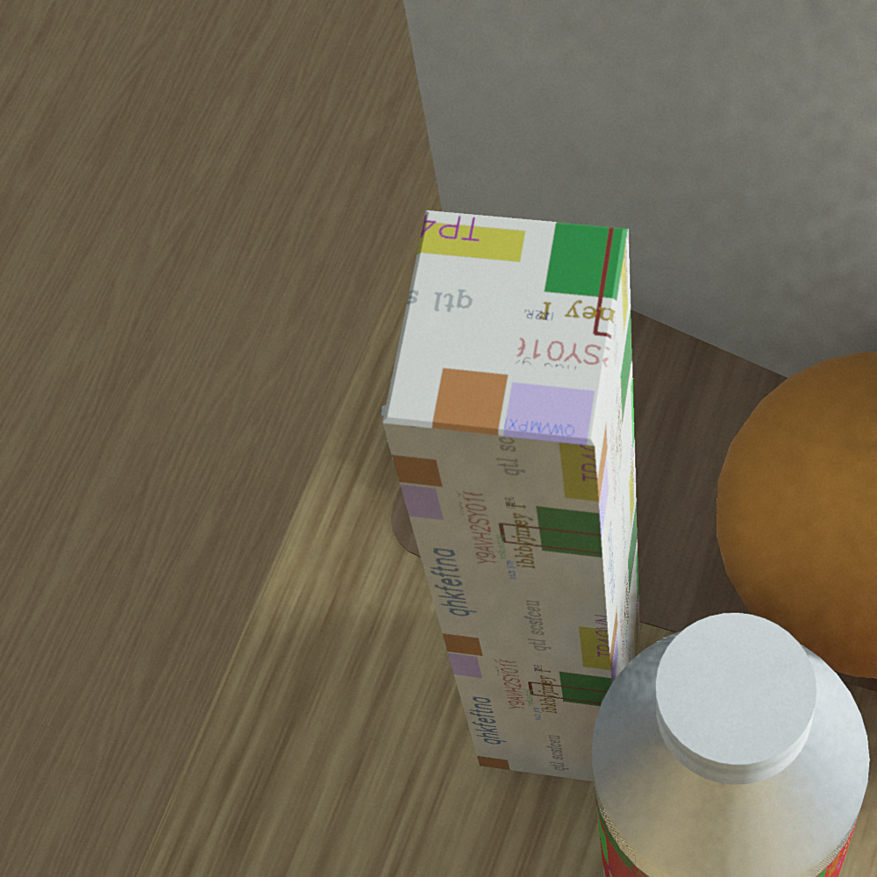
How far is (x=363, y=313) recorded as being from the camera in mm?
1336

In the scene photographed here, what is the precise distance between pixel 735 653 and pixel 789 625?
9.8 cm

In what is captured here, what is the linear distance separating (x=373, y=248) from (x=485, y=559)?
3.270ft

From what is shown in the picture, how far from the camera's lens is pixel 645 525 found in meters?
0.529

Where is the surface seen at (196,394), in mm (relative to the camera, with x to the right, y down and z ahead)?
(-163, -30, 1322)

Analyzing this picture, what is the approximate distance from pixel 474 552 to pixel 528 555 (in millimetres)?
11

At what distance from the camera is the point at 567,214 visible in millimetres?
531

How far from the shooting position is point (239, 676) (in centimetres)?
52.2

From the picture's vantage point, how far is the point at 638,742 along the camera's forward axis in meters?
0.391

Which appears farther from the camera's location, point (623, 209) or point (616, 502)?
point (623, 209)

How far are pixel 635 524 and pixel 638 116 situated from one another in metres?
0.100

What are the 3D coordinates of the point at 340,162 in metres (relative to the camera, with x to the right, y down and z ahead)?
(-0.070, -0.197, 1.394)

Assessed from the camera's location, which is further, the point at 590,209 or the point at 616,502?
the point at 590,209

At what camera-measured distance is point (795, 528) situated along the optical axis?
45.3 centimetres

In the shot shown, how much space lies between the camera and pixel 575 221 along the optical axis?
532 millimetres

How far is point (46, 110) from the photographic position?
4.729ft

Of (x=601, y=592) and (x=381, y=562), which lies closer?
(x=601, y=592)
